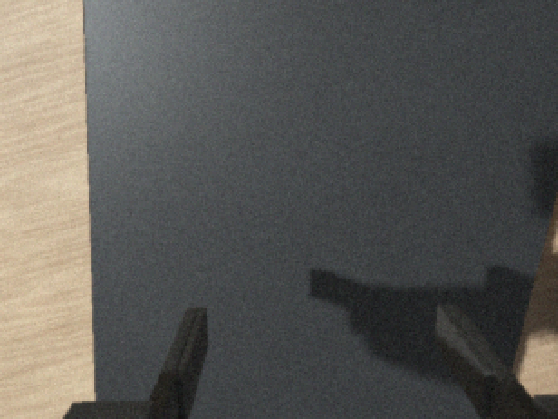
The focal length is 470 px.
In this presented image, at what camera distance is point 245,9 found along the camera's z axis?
0.15 metres

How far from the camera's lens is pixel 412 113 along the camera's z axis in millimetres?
163

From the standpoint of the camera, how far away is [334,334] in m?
0.19

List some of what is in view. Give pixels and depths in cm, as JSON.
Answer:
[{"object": "box", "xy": [321, 175], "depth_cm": 16.8}]

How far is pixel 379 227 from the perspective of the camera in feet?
0.57

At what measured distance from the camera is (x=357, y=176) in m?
0.17

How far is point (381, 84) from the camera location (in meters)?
0.16

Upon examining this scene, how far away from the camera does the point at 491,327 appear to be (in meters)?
0.19
